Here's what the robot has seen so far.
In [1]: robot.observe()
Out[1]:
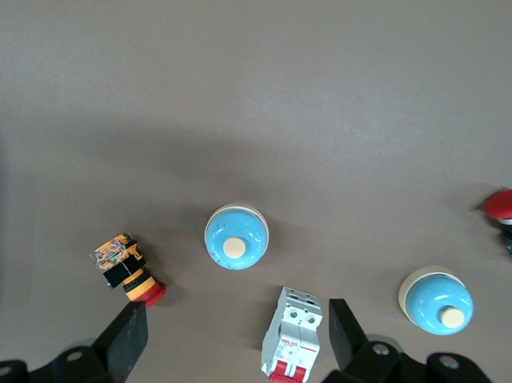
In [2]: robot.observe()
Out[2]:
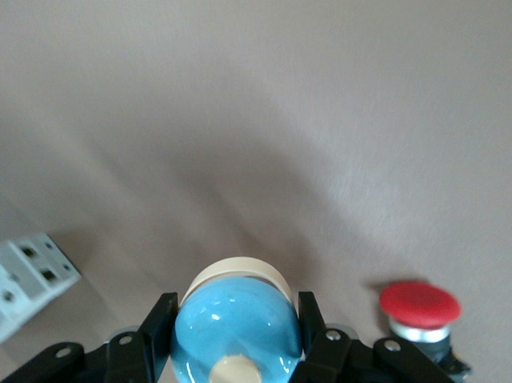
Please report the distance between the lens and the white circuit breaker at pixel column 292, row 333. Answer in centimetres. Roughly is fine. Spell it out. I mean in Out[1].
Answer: Twenty-seven centimetres
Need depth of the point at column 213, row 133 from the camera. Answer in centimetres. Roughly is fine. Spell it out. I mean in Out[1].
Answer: Thirty centimetres
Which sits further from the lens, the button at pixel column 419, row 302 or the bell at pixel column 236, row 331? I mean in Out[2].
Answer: The button
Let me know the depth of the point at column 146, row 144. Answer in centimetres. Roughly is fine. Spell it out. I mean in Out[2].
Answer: Nineteen centimetres
